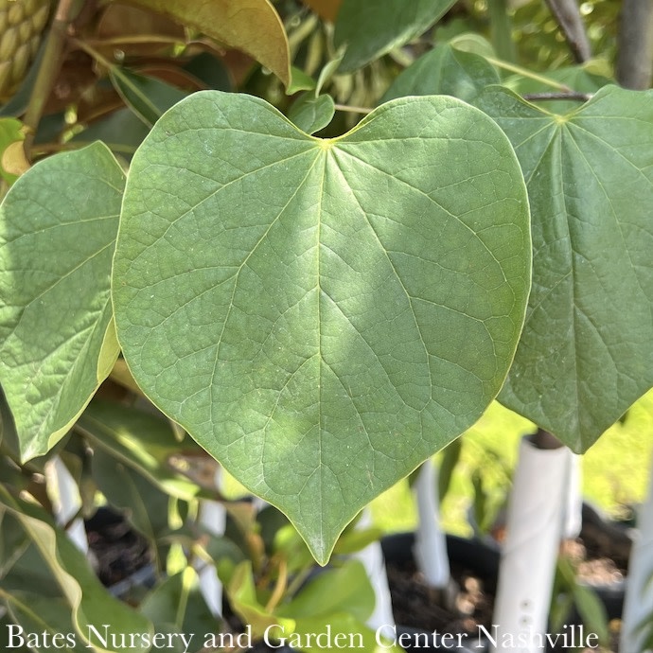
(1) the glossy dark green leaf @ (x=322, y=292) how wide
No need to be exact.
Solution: about 104 millimeters
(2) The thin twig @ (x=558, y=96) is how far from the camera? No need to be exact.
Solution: about 286 millimeters
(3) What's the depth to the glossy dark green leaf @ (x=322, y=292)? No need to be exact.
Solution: about 242 millimeters
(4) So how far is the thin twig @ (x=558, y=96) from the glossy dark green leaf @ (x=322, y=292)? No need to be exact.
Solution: about 99 millimeters
